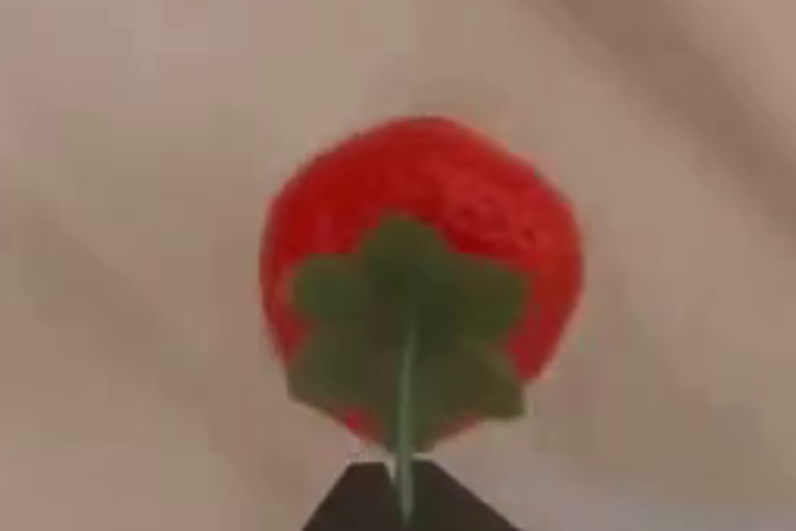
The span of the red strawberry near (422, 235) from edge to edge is 40 millimetres.
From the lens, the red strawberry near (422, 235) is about 121 millimetres away.
